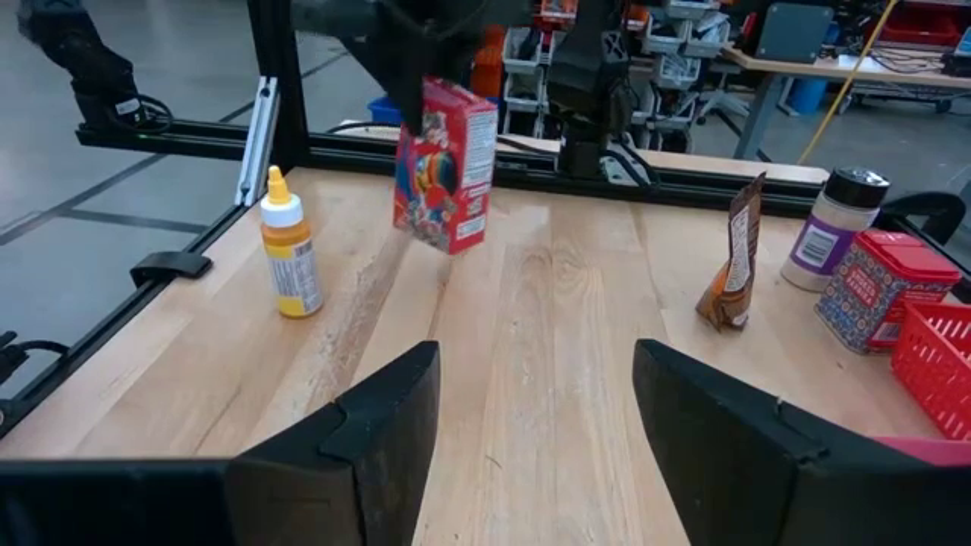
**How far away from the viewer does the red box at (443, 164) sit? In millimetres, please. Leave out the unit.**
377

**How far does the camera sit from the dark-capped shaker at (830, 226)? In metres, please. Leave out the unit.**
0.433

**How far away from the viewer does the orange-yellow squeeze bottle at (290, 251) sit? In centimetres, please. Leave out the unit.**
35.2

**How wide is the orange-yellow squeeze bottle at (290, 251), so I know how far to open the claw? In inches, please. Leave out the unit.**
1.3

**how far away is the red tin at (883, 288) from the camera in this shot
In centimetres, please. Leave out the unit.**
37.1

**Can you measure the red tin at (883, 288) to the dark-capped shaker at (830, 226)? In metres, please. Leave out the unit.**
0.082

